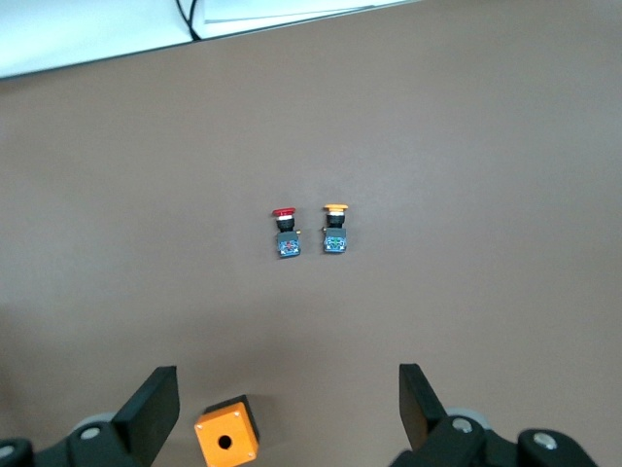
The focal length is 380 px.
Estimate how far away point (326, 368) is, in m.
0.628
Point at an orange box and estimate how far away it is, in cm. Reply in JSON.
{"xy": [225, 428], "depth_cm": 56.3}
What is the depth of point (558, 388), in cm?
63.0
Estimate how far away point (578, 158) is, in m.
0.637
